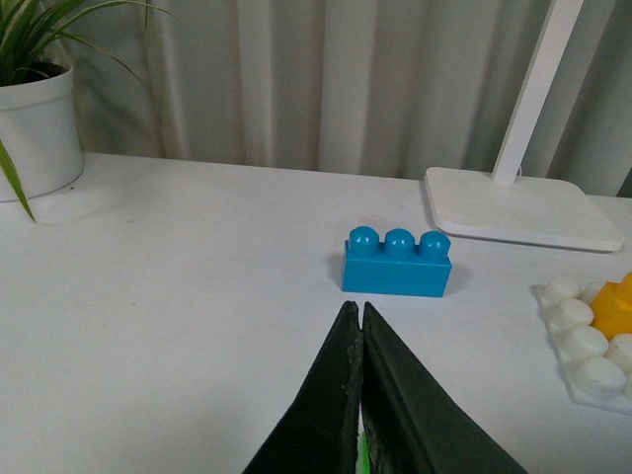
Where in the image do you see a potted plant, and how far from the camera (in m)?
[38,110], 0.442 m

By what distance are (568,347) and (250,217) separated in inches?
13.65

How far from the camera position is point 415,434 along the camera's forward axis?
0.199 feet

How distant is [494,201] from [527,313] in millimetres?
187

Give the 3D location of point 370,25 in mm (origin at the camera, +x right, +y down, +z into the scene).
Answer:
(74, -291, 523)

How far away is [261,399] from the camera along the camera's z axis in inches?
10.93

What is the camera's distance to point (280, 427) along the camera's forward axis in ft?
0.201

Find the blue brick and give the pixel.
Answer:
(397, 264)

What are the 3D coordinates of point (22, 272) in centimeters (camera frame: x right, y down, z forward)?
(-28.7, 2.9, 38.1)

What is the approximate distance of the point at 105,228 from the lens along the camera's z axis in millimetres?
449

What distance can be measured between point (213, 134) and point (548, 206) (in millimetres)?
509

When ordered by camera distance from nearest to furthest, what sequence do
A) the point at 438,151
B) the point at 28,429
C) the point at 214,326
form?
the point at 28,429, the point at 214,326, the point at 438,151

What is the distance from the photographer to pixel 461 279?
39.6cm

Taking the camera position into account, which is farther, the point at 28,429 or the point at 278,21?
the point at 278,21

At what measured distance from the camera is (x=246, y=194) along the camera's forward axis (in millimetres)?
531

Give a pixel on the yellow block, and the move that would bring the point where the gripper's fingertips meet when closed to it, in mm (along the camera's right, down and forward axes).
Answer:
(618,304), offset (229, 30, 206)

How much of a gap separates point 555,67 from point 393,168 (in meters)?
0.273

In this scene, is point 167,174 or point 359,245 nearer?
point 359,245

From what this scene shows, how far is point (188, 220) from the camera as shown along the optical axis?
47.0cm

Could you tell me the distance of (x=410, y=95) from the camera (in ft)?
1.986
